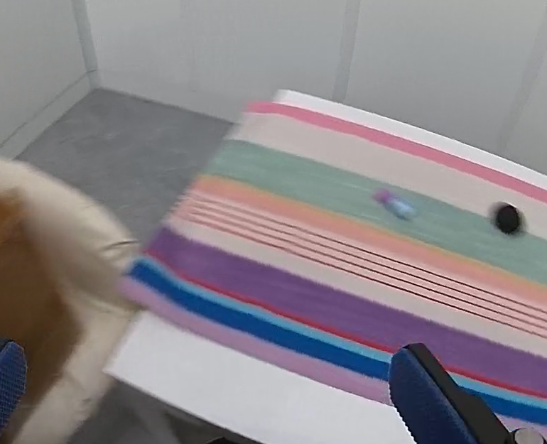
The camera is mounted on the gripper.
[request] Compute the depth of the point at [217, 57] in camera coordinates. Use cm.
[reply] ~122.3 cm
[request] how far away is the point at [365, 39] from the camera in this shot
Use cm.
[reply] ~101.6 cm
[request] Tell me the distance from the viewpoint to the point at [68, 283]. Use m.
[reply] ~0.488 m
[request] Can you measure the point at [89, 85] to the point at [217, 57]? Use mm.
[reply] ~564 mm
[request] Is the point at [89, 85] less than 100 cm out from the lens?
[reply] no
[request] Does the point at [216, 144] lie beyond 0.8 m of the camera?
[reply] yes
